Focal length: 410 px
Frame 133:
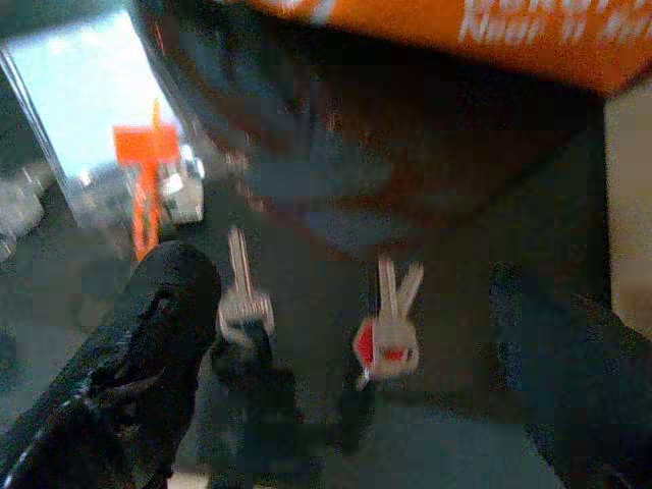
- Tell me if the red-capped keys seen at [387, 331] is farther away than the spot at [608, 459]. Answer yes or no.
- yes
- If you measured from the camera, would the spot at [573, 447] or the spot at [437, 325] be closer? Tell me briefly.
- The spot at [573, 447].
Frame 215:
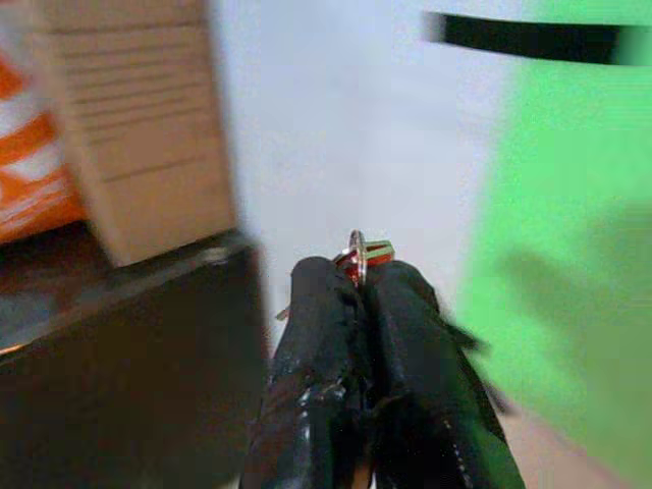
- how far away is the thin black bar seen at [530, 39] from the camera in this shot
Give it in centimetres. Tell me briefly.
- I'd estimate 23.9 cm.
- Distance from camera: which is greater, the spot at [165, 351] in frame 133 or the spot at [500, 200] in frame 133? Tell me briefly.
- The spot at [500, 200] in frame 133 is further.
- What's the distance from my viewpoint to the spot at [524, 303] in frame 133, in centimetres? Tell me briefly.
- I'd estimate 8.6 cm.
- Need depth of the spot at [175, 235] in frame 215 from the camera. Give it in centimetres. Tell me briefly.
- Approximately 58.4 cm.
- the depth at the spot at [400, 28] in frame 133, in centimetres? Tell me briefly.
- 20.1 cm, roughly.
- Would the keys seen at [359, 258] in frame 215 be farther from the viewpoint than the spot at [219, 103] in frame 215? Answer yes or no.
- no
